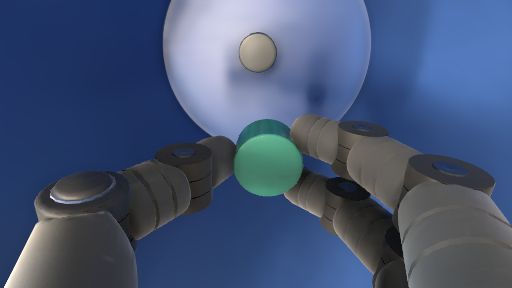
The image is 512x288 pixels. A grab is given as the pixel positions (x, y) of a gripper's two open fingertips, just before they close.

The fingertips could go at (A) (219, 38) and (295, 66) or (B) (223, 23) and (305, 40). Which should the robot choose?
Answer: A

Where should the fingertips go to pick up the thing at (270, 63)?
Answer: [[229, 43], [286, 59]]

